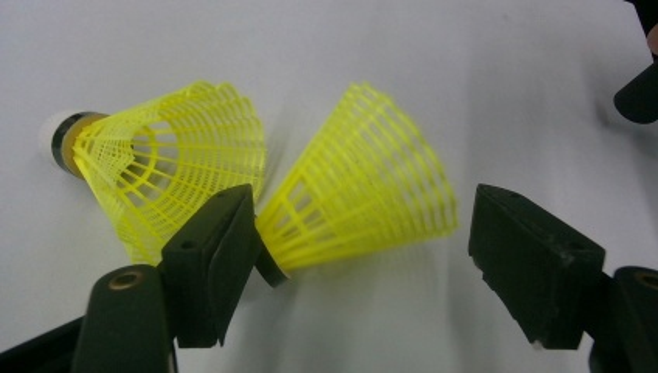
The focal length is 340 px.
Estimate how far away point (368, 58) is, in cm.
20.4
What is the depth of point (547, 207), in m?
0.163
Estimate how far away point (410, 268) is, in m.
0.140
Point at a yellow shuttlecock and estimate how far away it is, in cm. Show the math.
Location: (362, 201)
Endpoints: (333, 113), (365, 252)
Apparent span = √((365 - 333)² + (252 - 113)²) = 143 px
Actual span ≈ 4.6 cm
Depth = focal length × actual span / apparent span = 340 × 4.6 / 143 = 10.9 cm
